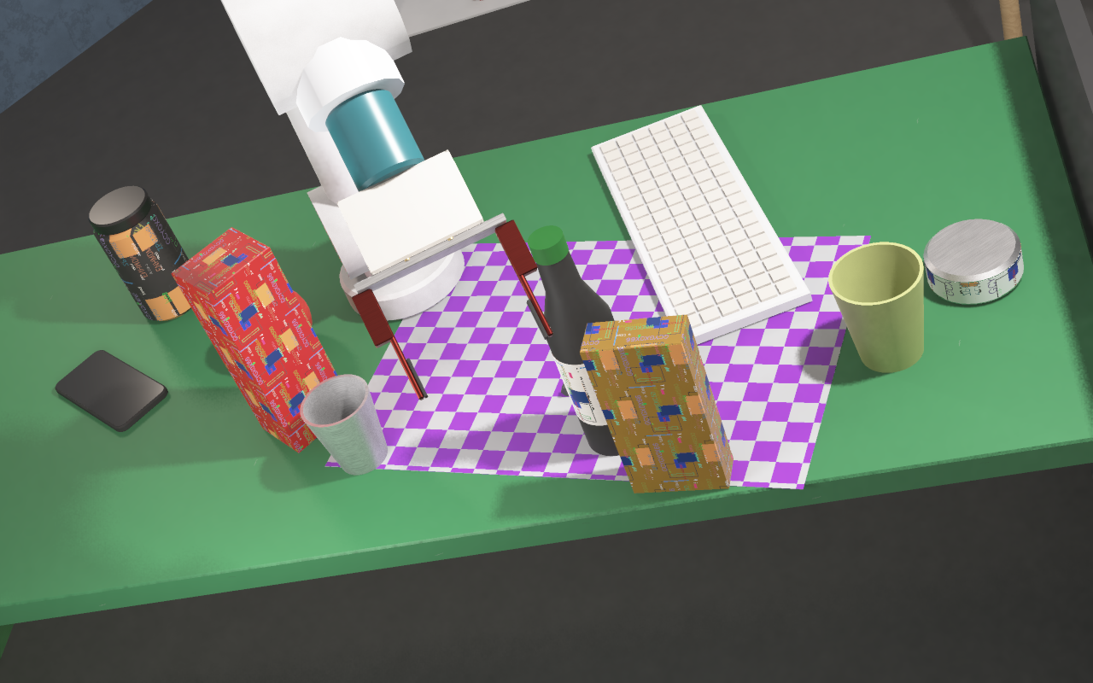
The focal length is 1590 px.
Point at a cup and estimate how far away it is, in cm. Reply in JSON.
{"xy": [351, 434], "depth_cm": 145.5}
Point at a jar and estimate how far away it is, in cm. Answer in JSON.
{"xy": [141, 250], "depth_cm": 171.0}
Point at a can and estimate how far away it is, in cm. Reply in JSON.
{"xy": [973, 261], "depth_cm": 141.2}
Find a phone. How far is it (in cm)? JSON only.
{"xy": [111, 390], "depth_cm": 170.0}
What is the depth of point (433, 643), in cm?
213.1
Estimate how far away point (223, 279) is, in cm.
142.4
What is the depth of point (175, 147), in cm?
332.7
